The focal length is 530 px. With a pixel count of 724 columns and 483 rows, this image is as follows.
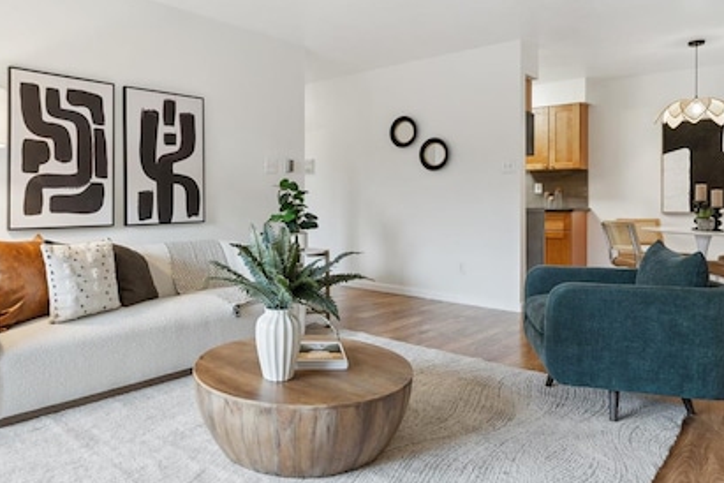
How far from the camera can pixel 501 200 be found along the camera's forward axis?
17.3 ft

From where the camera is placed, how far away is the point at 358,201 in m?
6.36

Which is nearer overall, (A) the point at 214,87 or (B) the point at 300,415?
(B) the point at 300,415

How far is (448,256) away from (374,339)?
73.0 inches

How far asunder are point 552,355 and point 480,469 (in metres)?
0.77

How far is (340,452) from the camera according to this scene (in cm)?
200

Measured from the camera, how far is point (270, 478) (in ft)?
6.60

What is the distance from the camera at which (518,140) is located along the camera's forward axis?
5.12m

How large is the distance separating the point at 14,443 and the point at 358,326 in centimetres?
275

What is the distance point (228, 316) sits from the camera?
10.7ft

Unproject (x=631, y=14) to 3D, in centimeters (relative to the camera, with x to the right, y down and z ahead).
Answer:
(210, -180, 442)

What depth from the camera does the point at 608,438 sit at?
256cm

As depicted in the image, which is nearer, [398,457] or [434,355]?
[398,457]

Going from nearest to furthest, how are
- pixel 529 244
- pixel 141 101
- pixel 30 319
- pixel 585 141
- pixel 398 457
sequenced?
pixel 398 457 → pixel 30 319 → pixel 141 101 → pixel 529 244 → pixel 585 141

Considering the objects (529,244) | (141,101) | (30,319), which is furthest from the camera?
(529,244)

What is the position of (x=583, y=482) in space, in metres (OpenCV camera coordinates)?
(0.79, 0.87, 2.16)

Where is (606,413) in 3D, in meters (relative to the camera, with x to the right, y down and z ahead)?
(1.15, 0.81, 2.82)

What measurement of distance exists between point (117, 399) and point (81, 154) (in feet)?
5.38

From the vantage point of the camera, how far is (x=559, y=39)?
506cm

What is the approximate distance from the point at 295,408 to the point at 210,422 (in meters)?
0.39

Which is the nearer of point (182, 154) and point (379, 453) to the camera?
point (379, 453)

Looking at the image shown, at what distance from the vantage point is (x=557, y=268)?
11.7ft

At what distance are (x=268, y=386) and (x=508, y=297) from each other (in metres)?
3.67
